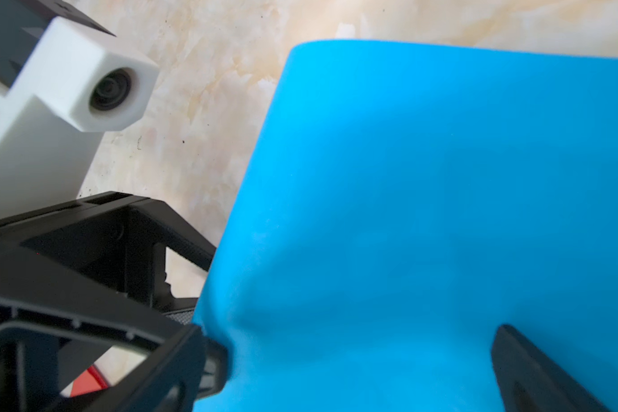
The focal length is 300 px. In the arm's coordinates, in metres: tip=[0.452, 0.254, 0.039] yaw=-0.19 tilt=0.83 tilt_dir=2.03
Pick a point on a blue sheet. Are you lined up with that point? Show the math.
Blue sheet: pixel (467, 191)
Where the gripper would land if it went straight down: (370, 338)
Error right in the image ≈ 0.033 m
Error up in the image ≈ 0.047 m
Image right, in the arm's axes = (cos(yaw), sin(yaw)) = (cos(-0.19), sin(-0.19)) = (0.982, -0.189)
Image up, in the arm's axes = (-sin(yaw), cos(yaw)) = (0.189, 0.982)
Move = error right × image right + error up × image up = 0.033 × (0.982, -0.189) + 0.047 × (0.189, 0.982) = (0.041, 0.040) m
Target = tip + move = (0.452, 0.254) + (0.041, 0.040) = (0.493, 0.294) m
Length of the move = √(0.041² + 0.040²) = 0.057 m
Lined up (within 0.02 m)? 0.057 ≥ 0.02, so no
